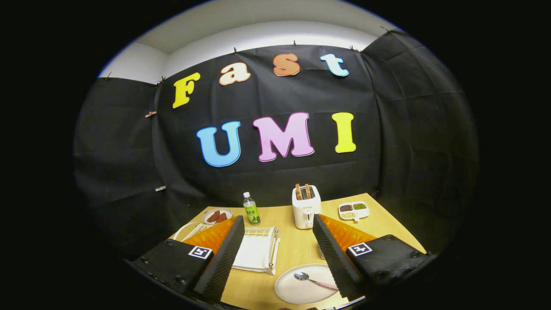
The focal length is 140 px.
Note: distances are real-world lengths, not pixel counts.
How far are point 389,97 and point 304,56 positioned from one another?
725 millimetres

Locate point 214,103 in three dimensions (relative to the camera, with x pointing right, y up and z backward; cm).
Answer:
(-44.7, 44.7, -81.3)

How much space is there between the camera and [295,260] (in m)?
0.381

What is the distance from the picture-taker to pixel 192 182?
921 millimetres

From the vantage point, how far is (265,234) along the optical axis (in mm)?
561

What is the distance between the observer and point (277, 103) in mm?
819

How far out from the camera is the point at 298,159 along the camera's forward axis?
2.856ft

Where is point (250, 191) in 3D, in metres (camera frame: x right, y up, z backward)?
(-0.196, -0.233, -0.906)

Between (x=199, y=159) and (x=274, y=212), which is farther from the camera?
(x=199, y=159)

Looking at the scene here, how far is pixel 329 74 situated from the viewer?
30.87 inches

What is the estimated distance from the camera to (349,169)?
0.892 meters

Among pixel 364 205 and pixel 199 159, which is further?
pixel 199 159

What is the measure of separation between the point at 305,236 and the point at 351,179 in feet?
1.949

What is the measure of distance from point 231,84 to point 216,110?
0.236 m

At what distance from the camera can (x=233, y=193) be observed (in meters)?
0.915

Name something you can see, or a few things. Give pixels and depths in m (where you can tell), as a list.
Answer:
- spoon (312, 280)
- wooden table (297, 249): 0.440 m
- white wire rack (258, 252)
- bottle (251, 209): 0.629 m
- small dish (217, 215): 0.739 m
- divided tray (354, 210): 0.602 m

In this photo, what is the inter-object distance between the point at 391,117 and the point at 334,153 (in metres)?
0.582

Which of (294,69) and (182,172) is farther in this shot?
(182,172)
